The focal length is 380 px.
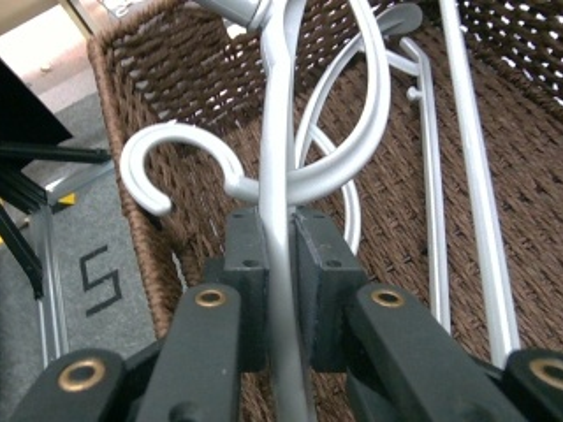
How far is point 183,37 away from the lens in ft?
0.847

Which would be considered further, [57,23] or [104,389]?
[57,23]

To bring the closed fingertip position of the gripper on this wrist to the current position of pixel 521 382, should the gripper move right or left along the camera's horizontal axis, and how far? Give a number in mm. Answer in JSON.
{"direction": "right", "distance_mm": 35}

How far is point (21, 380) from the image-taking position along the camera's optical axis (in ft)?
3.058

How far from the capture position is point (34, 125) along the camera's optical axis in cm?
111.3

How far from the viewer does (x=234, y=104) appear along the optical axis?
12.55 inches

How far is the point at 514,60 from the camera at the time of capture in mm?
275

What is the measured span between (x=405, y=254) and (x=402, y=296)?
0.181 m

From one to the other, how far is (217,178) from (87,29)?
56.19 inches

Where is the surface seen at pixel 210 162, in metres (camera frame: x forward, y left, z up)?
(0.308, 0.059, 0.040)

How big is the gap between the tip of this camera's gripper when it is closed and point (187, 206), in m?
0.140

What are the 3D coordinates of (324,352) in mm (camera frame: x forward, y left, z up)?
(81, -9, -30)

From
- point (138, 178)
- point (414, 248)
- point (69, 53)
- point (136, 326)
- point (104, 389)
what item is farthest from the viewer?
point (69, 53)

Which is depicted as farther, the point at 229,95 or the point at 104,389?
the point at 229,95

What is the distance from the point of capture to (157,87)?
0.276 m

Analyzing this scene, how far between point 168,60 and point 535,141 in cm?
25.0

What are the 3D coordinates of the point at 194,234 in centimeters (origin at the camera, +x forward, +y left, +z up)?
(22.3, 5.2, -1.4)

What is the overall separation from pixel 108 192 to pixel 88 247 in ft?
0.639

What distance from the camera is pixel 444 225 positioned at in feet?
0.805

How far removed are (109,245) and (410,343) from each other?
1170mm

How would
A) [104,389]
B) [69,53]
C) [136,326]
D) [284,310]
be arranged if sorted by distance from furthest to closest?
[69,53] > [136,326] > [284,310] > [104,389]

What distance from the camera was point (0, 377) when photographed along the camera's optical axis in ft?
3.098

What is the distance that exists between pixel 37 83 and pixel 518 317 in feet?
6.524

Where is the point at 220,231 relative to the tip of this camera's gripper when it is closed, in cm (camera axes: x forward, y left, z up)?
(16.4, 4.4, -0.7)

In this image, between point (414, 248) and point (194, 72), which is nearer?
point (414, 248)

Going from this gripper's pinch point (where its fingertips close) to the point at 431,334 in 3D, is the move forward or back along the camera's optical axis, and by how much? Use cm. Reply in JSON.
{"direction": "back", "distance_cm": 5.1}

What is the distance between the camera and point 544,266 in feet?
0.736
